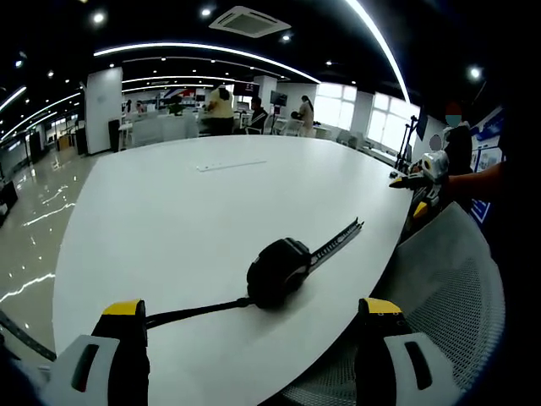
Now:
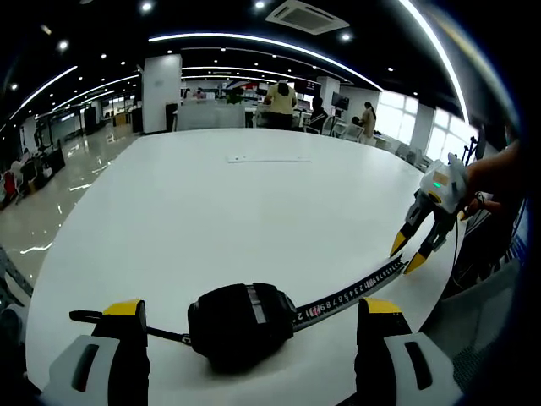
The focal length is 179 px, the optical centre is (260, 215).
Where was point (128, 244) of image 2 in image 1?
[147, 251]
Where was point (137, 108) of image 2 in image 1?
[79, 129]
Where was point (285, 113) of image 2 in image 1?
[227, 117]
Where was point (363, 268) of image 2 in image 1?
[331, 233]
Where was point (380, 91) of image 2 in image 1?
[318, 84]
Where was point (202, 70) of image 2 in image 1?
[141, 82]
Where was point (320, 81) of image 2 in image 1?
[258, 81]
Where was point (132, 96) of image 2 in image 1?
[73, 116]
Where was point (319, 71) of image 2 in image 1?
[256, 71]
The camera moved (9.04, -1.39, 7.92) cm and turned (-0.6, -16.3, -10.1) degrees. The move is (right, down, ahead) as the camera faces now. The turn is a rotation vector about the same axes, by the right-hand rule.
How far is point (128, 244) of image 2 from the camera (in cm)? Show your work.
Match in image 1: (147, 251)
Lens distortion: too large to triangulate
Estimated depth ~ 22.7 cm
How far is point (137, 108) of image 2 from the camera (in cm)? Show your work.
Match in image 1: (79, 129)
Lens distortion: too large to triangulate
Estimated depth ~ 390.0 cm
